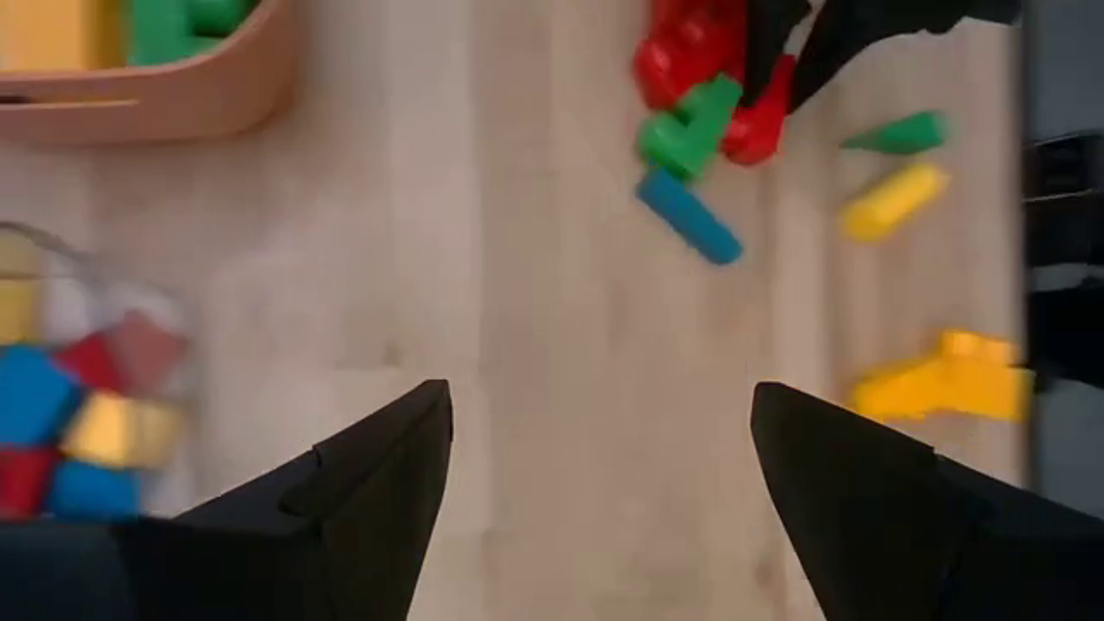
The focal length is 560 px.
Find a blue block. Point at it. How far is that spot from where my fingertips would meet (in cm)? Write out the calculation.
Where the fingertips would meet: pixel (608, 414), depth ≈ 11.0 cm
Blue block: pixel (664, 195), depth ≈ 32.7 cm
Forward = object depth − fingertip depth = 32.7 − 11.0 = 21.7 cm
Right of the fingertips ≈ 5.3 cm
Down from the fingertips ≈ -9.0 cm
Straight-line distance = √(forward² + right² + down²) = √(21.7² + 5.3² + (-9.0)²) = 24.1 cm
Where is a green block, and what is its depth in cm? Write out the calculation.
Position in the image: (683, 131)
Edges: (664, 166), (714, 79)
Size in the image = √((714 − 664)² + (166 − 79)²) = 100 px
Actual size ≈ 5.8 cm
Depth = focal length × actual size ÷ size in the image = 560 × 5.8 ÷ 100 = 32.5 cm
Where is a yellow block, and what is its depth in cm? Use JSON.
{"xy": [880, 209], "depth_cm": 37.6}
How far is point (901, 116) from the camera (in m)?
0.41
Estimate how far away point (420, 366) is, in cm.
30.7
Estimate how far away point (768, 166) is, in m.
0.37
